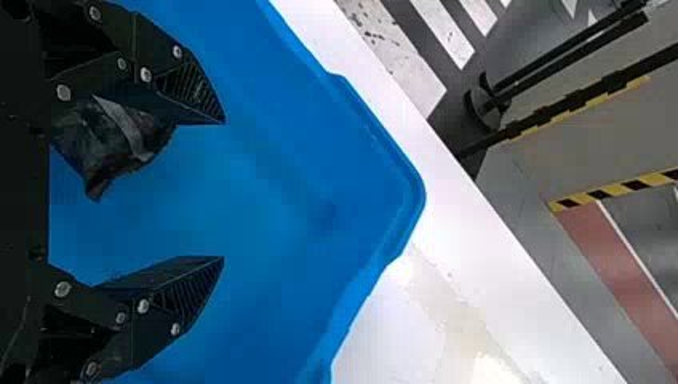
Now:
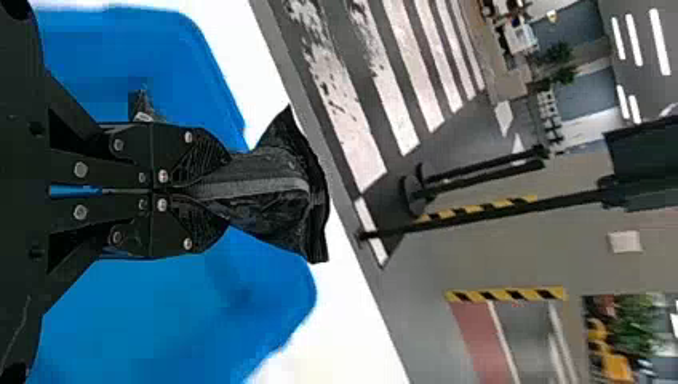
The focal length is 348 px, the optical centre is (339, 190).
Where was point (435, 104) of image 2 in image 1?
[483, 3]
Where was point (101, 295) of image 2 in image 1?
[153, 232]
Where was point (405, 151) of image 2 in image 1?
[462, 64]
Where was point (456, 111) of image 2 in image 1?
[508, 4]
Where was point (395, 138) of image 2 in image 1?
[448, 53]
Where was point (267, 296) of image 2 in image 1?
[359, 204]
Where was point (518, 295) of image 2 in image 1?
[639, 184]
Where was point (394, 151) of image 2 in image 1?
[450, 67]
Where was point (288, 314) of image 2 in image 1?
[392, 214]
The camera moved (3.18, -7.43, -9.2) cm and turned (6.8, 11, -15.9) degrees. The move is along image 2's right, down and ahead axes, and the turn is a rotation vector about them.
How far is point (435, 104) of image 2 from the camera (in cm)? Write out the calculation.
Same point in image 1: (483, 3)
Lens distortion: small
With the camera's turn undone = (483, 3) rotated by (-6.8, -11, 15.9) degrees = (440, 95)
Parallax in y = 95 - 104 = -9 px, too small to triangulate
Estimated depth ≈ 348.6 cm
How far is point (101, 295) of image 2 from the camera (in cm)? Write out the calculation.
Same point in image 1: (153, 232)
Lens distortion: small
With the camera's turn undone = (153, 232) rotated by (-6.8, -11, 15.9) degrees = (42, 212)
Parallax in y = 212 - 295 = -83 px
Pixels from centre = 212 - 190 = 22 px
Depth = (focal length * move down - pixels from centre * move ahead) / parallax = (348 * (-7.43) - 22 * (-9.2)) / (-83) = (-2585.64 - (-202.4)) / (-83) = -2383.24 / (-83) = 28.7 cm
